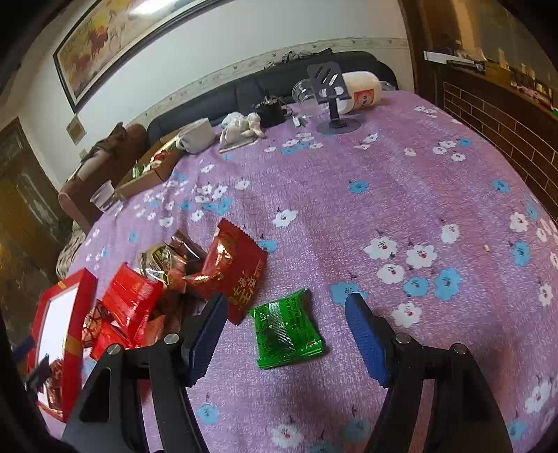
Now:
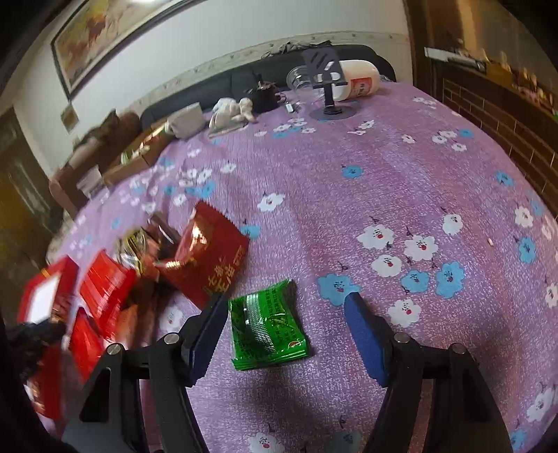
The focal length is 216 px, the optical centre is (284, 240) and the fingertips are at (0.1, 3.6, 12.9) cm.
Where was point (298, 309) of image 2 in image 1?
[313, 314]
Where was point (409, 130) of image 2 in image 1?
[411, 143]
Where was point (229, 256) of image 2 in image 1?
[250, 269]
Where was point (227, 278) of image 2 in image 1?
[249, 289]
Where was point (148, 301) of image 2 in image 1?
[173, 311]
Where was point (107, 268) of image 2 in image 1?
[134, 281]
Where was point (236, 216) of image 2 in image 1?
[254, 232]
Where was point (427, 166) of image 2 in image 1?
[427, 179]
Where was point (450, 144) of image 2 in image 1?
[449, 155]
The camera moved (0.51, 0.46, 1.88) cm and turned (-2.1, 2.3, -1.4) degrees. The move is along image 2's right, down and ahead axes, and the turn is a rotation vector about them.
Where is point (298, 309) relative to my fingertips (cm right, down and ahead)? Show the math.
In image 1: (313, 314)
Lens distortion: small
Without the rotation = (313, 314) rotated by (2.1, -2.3, 1.4) degrees = (302, 306)
Shift in x = 302 - 298 = 4 px, too small to triangulate
Depth: about 12.5 cm
Right of the camera: about 0.8 cm
Down from the camera: about 4.2 cm
Offset = (right, down, depth) - fingertips = (0.8, 4.2, 12.5) - (0.1, 3.6, 12.9) = (0.7, 0.6, -0.4) cm
Between the fingers? yes
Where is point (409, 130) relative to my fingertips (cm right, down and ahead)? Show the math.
In image 1: (411, 143)
Lens distortion: too large to triangulate
Depth: about 21.5 cm
Right of the camera: about 16.0 cm
Down from the camera: about -14.0 cm
Offset = (right, down, depth) - fingertips = (16.0, -14.0, 21.5) - (0.1, 3.6, 12.9) = (15.9, -17.6, 8.6) cm
Between the fingers? no
